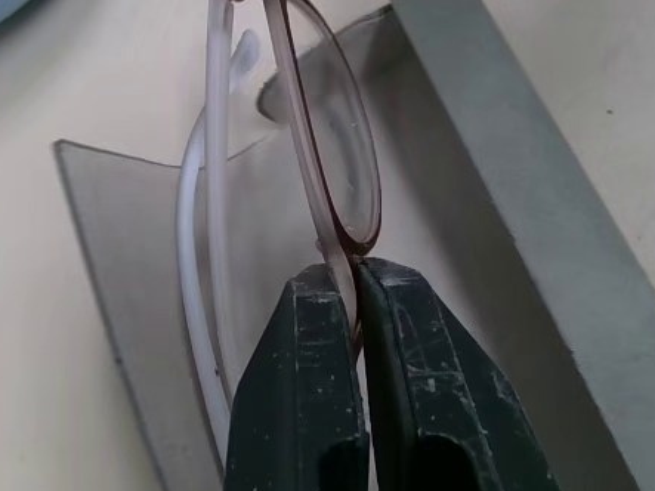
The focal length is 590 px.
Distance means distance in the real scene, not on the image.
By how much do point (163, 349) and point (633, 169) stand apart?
0.364 ft

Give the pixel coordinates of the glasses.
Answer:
(331, 110)

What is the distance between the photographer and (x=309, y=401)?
2.59 inches

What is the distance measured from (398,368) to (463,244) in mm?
71

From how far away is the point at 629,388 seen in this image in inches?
4.06

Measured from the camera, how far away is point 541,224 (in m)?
0.11

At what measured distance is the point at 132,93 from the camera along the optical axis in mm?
179

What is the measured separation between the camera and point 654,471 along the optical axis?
0.331 ft

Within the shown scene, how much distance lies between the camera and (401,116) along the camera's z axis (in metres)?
0.14

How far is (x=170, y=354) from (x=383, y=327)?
0.06m

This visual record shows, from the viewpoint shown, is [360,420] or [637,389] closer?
[360,420]

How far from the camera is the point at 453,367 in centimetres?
7.1

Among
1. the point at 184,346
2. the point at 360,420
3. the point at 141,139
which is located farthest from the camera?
the point at 141,139

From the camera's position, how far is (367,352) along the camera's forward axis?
0.284ft

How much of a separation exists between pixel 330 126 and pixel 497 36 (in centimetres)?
3.9

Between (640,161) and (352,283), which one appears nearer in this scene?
(352,283)

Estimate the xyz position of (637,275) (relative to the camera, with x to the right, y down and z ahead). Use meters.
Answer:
(0.054, 0.005, 0.105)

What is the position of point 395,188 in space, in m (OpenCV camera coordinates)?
(0.016, -0.014, 0.142)
